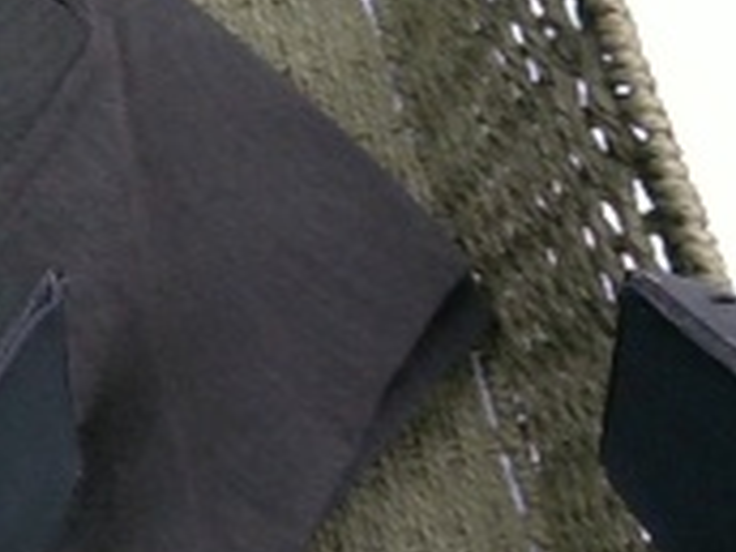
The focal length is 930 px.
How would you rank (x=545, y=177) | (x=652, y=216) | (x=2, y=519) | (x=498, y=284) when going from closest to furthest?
(x=2, y=519), (x=652, y=216), (x=545, y=177), (x=498, y=284)

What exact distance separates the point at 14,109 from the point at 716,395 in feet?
0.385

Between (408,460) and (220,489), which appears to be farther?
(408,460)

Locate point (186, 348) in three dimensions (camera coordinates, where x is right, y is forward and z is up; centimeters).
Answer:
(-4.1, 20.6, -1.6)

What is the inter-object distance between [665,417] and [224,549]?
11.5 centimetres

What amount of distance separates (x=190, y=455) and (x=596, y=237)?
0.096 meters

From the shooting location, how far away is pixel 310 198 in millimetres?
244

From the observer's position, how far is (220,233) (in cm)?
23.0

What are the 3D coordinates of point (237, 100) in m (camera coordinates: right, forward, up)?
(-0.035, 0.249, 0.046)

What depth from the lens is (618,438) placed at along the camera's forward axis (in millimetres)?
104

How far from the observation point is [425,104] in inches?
11.11

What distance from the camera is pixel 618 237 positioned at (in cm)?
19.1

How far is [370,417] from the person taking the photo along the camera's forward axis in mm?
212

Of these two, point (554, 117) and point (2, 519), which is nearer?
point (2, 519)

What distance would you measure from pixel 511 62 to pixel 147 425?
0.119 metres

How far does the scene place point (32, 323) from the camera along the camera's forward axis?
0.292 ft

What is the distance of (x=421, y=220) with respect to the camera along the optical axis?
25.2 cm

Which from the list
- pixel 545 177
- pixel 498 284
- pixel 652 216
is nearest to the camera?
pixel 652 216

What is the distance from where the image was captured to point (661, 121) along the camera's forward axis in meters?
0.177

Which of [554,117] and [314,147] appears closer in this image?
[554,117]

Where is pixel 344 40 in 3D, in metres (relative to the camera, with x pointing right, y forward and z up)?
(-0.008, 0.302, 0.075)

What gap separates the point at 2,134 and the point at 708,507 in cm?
11.9

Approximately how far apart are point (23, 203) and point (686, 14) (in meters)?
0.256
